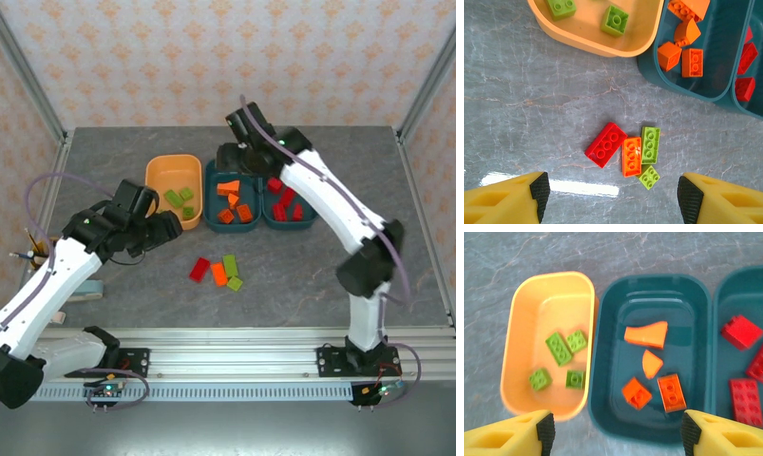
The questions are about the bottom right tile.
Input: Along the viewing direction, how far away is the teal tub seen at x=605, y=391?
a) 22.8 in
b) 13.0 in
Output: b
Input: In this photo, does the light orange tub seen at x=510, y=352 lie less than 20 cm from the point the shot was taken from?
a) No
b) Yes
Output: a
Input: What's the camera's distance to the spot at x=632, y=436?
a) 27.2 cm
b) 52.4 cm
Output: a
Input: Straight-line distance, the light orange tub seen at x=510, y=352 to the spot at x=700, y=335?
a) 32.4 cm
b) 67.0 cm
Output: a
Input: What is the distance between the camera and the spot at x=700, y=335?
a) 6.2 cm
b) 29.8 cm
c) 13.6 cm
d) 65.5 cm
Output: b
